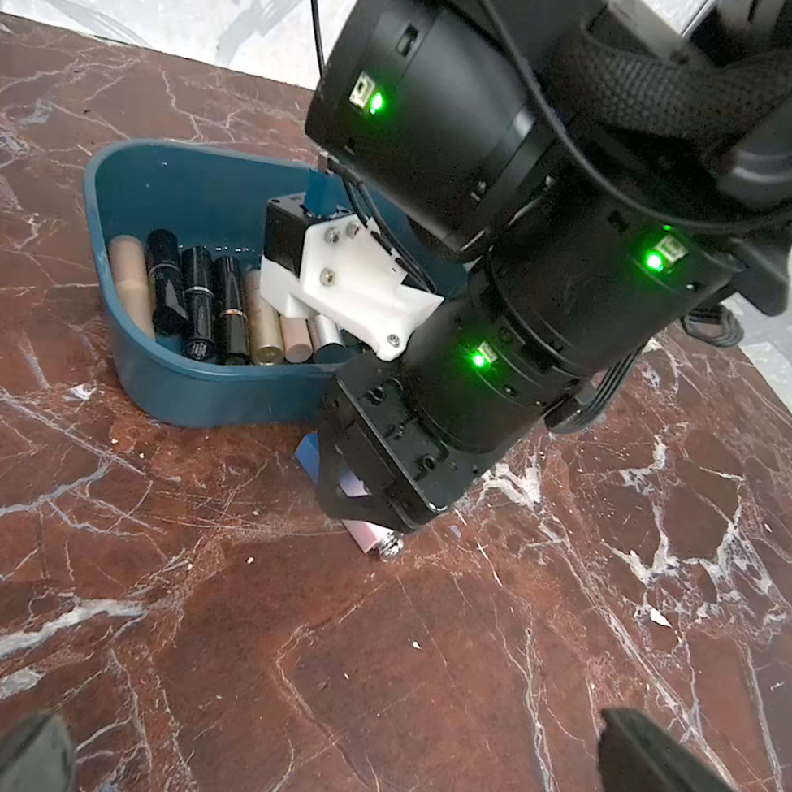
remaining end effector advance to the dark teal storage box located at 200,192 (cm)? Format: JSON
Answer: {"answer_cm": 31.5}
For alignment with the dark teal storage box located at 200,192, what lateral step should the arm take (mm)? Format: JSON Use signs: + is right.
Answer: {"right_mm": -82}
